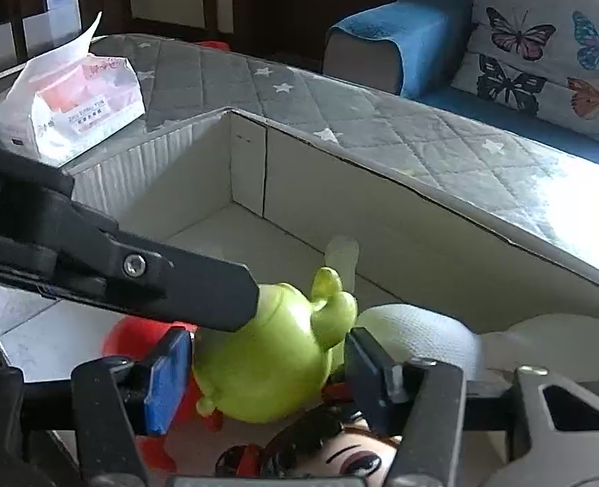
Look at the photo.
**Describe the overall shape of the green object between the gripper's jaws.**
Rounded, with small knobs

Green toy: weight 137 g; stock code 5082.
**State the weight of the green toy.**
137 g

**depth of point 307,15**
Approx. 221.3cm.

**Camera-to-desk located at 404,145 range?**
Approx. 41.9cm.

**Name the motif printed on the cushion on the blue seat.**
Butterflies

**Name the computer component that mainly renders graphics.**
The GPU (graphics card)

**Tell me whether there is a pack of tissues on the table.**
Yes, there is.

**So how far away from us is the open cardboard box located at 427,243 in this picture?**
Approx. 24.1cm.

